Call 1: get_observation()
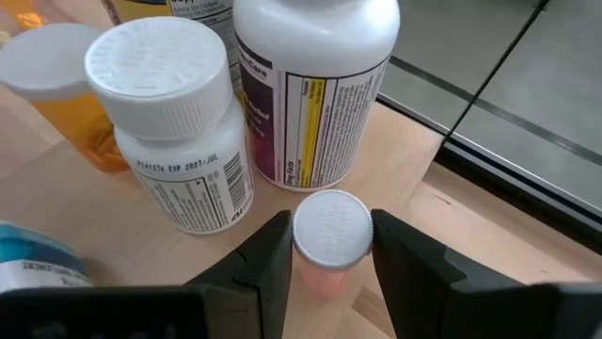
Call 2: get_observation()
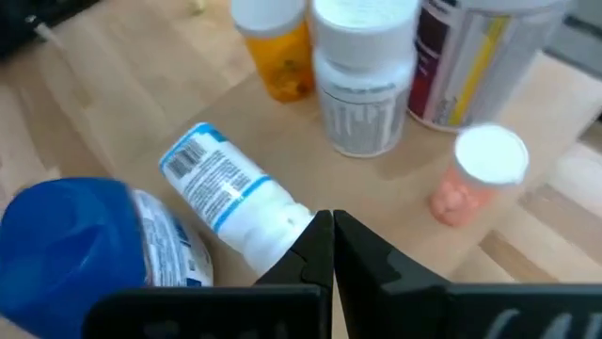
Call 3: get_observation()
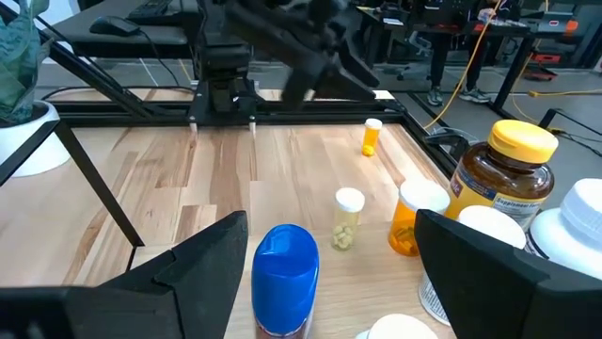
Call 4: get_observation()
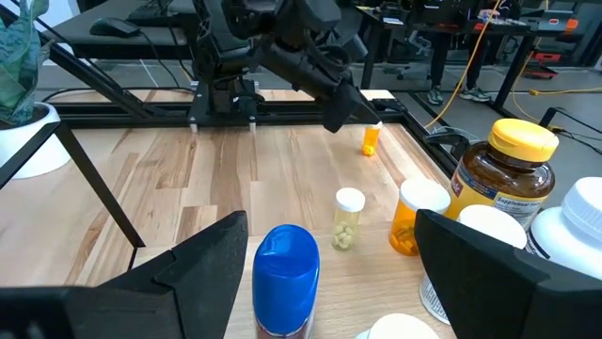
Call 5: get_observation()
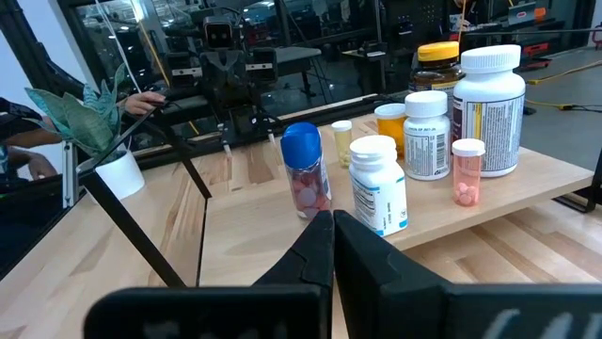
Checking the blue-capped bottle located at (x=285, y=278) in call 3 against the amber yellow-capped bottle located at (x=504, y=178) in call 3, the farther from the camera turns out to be the amber yellow-capped bottle.
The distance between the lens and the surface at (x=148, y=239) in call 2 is 11.7 cm.
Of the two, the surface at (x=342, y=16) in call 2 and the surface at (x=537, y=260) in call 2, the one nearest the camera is the surface at (x=342, y=16) in call 2.
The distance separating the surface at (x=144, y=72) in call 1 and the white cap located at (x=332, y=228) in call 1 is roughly 7.7 cm.
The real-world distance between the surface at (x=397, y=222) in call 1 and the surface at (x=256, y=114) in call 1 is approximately 7.7 cm.
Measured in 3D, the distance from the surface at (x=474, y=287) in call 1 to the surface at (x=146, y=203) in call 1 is 16.5 cm.
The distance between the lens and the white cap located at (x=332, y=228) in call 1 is 10.1 cm.
